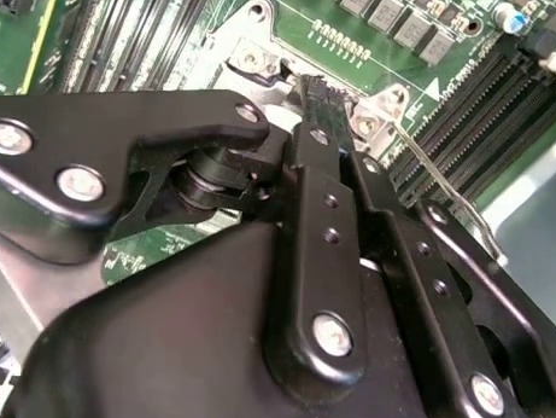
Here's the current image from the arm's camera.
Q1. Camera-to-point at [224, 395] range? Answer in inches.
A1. 2.4 inches

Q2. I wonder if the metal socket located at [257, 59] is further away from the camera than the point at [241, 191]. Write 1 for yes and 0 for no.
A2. 1

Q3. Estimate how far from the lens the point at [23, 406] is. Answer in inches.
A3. 2.2 inches

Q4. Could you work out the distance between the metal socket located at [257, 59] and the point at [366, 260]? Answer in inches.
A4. 3.3 inches

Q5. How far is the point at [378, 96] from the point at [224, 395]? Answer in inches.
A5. 5.2 inches

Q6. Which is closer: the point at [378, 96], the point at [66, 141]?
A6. the point at [66, 141]

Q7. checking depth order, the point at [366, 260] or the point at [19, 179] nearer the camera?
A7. the point at [19, 179]

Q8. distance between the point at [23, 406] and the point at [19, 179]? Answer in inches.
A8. 1.2 inches

